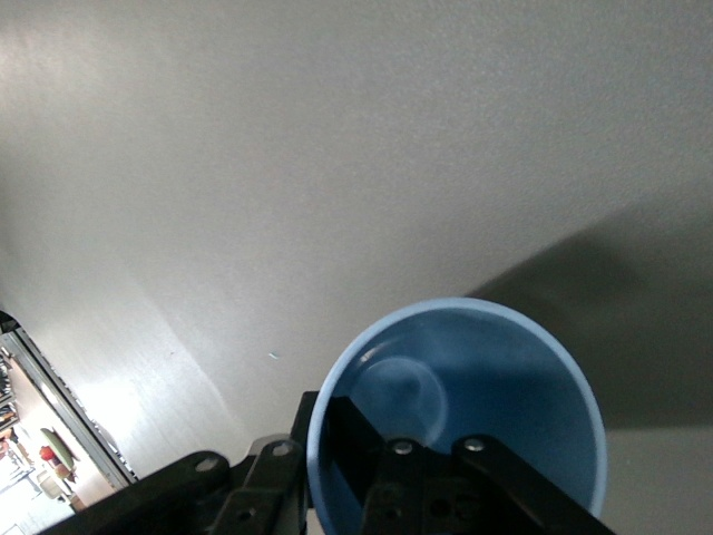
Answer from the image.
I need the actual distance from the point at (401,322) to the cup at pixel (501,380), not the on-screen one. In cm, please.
5.5 cm

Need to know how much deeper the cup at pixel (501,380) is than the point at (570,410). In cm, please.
3.5 cm

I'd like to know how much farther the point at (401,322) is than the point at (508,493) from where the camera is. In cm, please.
6.4 cm

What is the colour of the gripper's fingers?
Black

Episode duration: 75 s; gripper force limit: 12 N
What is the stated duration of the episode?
75 s

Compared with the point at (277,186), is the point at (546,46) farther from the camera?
No

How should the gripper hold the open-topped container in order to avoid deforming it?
Grip its wall gently

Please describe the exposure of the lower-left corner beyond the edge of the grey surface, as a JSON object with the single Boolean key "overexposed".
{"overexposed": true}

